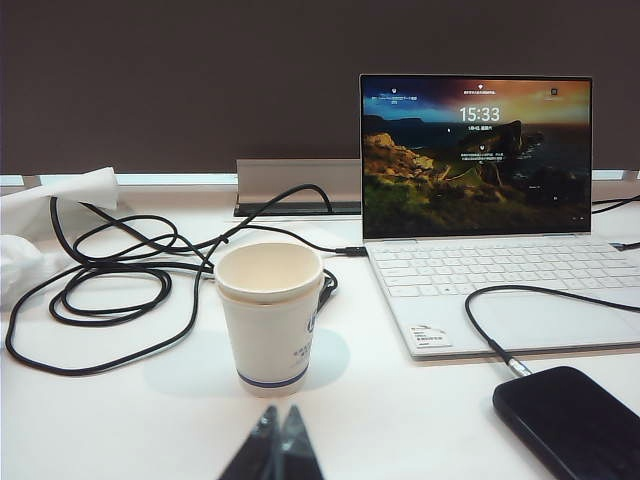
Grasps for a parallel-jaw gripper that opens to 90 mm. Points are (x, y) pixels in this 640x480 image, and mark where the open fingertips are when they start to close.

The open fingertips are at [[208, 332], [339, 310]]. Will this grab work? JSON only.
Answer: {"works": true}

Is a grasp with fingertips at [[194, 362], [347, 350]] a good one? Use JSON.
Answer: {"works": false, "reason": "misses"}

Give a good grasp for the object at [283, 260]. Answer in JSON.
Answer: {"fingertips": [[205, 304], [334, 297]]}

